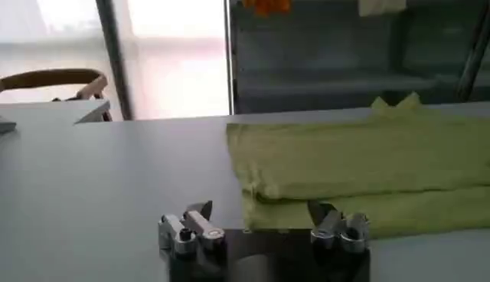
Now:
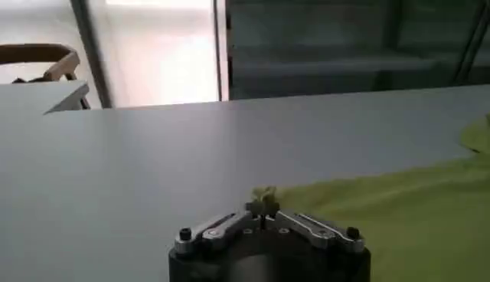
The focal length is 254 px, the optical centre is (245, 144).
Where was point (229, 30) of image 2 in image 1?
[234, 55]
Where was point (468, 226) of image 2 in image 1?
[384, 210]
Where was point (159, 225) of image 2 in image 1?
[146, 202]
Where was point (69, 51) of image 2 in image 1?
[99, 75]
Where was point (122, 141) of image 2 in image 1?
[130, 145]
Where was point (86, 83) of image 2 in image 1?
[108, 102]
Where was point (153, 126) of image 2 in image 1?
[156, 135]
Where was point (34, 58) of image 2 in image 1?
[70, 81]
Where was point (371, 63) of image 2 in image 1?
[372, 84]
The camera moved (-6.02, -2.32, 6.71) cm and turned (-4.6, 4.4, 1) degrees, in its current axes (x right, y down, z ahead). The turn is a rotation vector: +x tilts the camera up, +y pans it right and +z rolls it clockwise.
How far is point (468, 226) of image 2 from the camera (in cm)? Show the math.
In image 1: (384, 210)
Lens distortion: small
Corrected for the turn = (384, 210) rotated by (4.6, -4.4, -1) degrees = (358, 184)
Shift in x = 358 - 468 = -110 px
Pixels from centre = 358 - 245 = 113 px
Depth = (focal length * move right - pixels from centre * move ahead) / shift = (254 * (-6.02) - 113 * 6.71) / (-110) = (-1529.08 - 758.23) / (-110) = -2287.31 / (-110) = 20.8 cm
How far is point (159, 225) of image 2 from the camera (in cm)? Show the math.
In image 1: (146, 202)
Lens distortion: small
Corrected for the turn = (146, 202) rotated by (4.6, -4.4, -1) degrees = (125, 184)
Shift in y = 184 - 225 = -41 px
Pixels from centre = 184 - 144 = 40 px
Depth = (focal length * move down - pixels from centre * move ahead) / shift = (254 * (-2.32) - 40 * 6.71) / (-41) = (-589.28 - 268.4) / (-41) = -857.68 / (-41) = 20.9 cm
